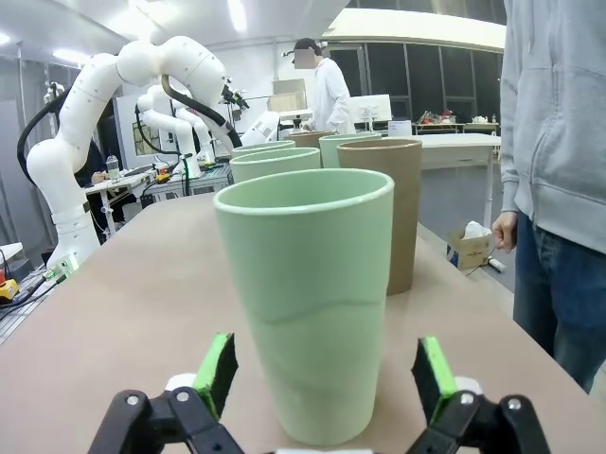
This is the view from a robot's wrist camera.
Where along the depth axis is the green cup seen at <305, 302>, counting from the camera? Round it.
roughly 14cm

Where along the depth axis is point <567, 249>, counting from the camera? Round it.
roughly 44cm

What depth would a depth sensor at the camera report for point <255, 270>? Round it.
roughly 14cm

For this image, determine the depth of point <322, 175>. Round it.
roughly 20cm

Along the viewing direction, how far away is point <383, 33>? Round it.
roughly 548cm

